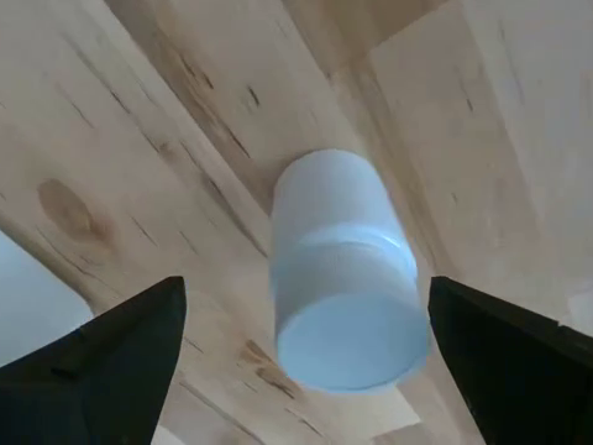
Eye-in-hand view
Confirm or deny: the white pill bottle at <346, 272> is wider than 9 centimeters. no
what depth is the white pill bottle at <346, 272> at 0.088 meters
